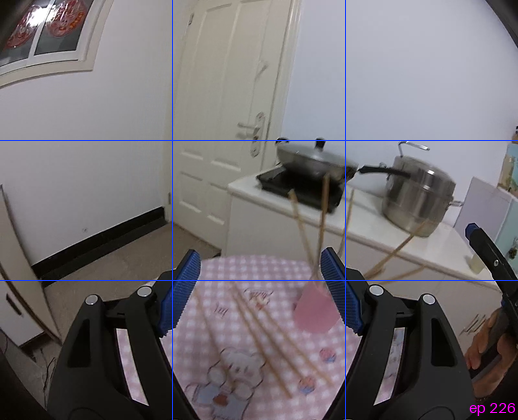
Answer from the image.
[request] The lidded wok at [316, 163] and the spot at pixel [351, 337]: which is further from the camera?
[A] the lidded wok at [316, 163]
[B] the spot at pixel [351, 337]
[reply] A
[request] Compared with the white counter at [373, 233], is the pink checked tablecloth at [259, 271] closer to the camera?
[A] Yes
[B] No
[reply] A
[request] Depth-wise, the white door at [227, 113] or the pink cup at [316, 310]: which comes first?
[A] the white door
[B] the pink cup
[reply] B
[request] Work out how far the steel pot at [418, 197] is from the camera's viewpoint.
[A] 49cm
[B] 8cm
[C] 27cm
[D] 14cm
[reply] A
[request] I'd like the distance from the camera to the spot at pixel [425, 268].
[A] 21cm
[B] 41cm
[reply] B
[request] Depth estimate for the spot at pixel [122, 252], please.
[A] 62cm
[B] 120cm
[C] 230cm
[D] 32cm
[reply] B
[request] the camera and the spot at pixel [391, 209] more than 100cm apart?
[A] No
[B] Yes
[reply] A
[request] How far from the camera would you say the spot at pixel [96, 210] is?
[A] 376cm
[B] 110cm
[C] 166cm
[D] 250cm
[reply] B
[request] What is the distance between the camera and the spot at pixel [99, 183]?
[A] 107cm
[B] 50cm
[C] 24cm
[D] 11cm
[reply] A
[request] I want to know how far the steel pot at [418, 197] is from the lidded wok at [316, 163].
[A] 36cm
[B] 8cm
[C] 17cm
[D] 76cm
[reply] A
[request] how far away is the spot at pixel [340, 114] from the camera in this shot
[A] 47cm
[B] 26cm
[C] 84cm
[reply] C
